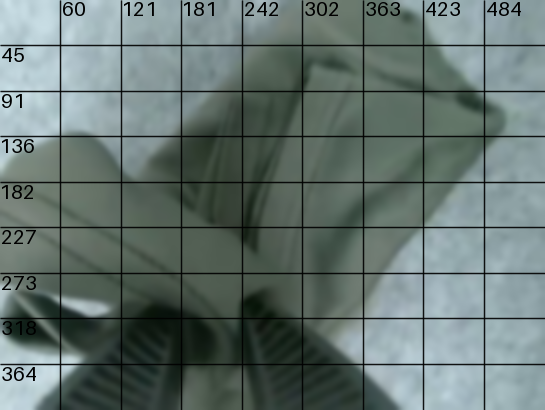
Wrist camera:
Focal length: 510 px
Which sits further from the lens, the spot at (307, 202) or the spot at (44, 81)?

The spot at (44, 81) is farther.

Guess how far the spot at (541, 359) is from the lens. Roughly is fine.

That's 24 centimetres.

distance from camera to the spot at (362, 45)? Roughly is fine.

22 centimetres from the camera.

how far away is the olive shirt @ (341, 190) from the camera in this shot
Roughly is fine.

Its depth is about 22 centimetres.

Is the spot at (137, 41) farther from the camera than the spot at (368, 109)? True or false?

true

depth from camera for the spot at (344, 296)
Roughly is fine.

Roughly 22 centimetres.

